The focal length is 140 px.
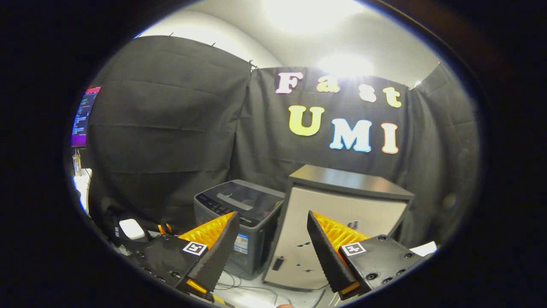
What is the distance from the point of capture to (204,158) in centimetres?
106.5

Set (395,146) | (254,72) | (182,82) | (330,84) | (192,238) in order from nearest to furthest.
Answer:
(192,238) → (182,82) → (395,146) → (330,84) → (254,72)

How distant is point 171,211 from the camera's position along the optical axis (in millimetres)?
827

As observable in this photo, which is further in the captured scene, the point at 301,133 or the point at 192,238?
the point at 301,133

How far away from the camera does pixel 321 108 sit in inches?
45.72

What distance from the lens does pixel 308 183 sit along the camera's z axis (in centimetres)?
33.3

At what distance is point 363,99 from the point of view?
1018 millimetres

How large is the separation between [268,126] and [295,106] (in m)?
0.339

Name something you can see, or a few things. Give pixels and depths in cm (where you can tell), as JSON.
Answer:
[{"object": "pale cabinet", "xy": [331, 204], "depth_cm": 31.7}, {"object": "washer", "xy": [239, 221]}]

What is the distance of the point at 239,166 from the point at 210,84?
0.930 m

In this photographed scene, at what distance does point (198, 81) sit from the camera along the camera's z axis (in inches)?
33.90

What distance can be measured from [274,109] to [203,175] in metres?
0.946

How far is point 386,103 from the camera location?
37.12 inches

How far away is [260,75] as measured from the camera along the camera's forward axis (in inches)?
51.43

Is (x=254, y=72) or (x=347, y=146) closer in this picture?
(x=347, y=146)

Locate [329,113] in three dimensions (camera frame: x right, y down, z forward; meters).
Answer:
(0.464, -0.477, 1.138)

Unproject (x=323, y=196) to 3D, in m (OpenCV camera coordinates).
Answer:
(0.113, 0.104, 0.323)

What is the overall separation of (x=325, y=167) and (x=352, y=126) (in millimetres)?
474
